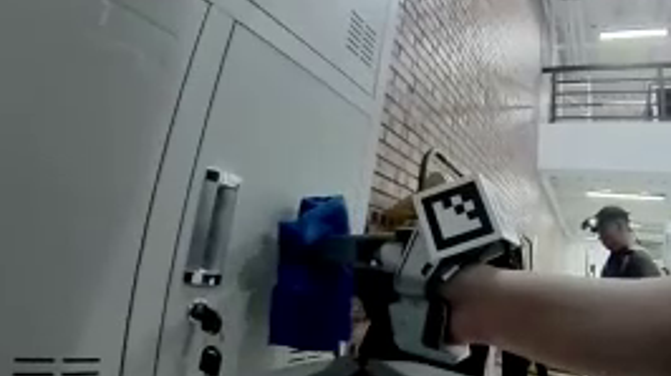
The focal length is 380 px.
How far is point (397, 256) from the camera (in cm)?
34.6
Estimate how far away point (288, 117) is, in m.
0.42
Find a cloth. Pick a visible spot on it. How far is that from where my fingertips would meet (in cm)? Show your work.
Where the fingertips would meet: at (384, 355), depth ~ 11.0 cm
Cloth: at (309, 273), depth ~ 38.0 cm
Ahead = object depth - fingertip depth = 38.0 - 11.0 = 27.0 cm
Right of the fingertips ~ -5.9 cm
Down from the fingertips ~ 4.2 cm
Straight-line distance = sqrt(ahead**2 + right**2 + down**2) = sqrt(27.0**2 + (-5.9)**2 + 4.2**2) = 28.0 cm
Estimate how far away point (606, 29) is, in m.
4.60
